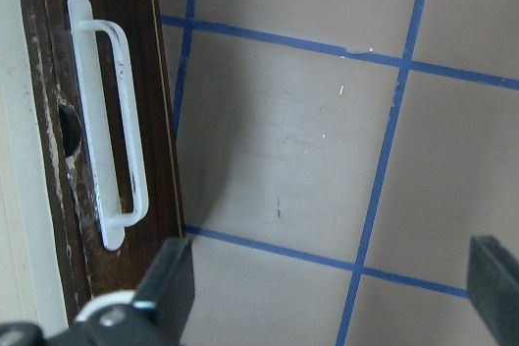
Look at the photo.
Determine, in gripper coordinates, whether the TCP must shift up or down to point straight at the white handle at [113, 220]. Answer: down
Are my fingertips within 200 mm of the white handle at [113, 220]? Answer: no
